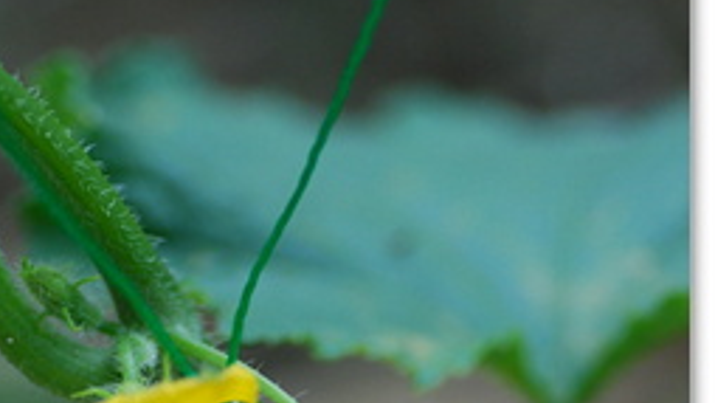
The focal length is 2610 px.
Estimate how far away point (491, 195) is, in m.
0.53
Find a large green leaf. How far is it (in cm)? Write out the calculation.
Location: (409, 218)
Opposite edges: (43, 88), (685, 280)
Size in the image = sqrt((685 - 43)^2 + (280 - 88)^2) = 670 px
True size: about 12.7 cm
Distance = focal length * true size / size in the image = 2610 * 12.7 / 670 = 49.5 cm
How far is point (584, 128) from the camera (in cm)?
55.4
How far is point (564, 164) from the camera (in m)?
0.54
